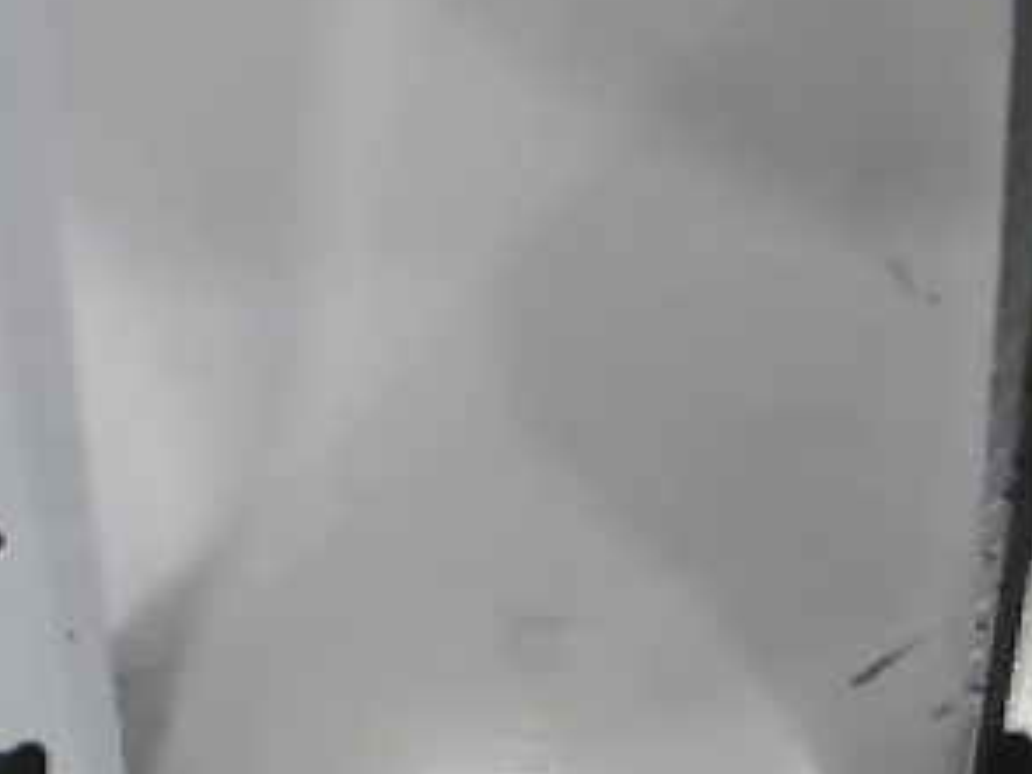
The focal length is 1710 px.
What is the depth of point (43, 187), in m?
0.139
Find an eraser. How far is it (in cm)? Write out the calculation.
Location: (540, 495)
Edge pixels: (98, 526), (986, 540)
Span in the image = sqrt((986 - 98)^2 + (540 - 526)^2) = 888 px
True span: about 6.0 cm
Distance = focal length * true span / span in the image = 1710 * 6.0 / 888 = 11.6 cm
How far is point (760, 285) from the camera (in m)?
0.107
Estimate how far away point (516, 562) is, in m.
0.115
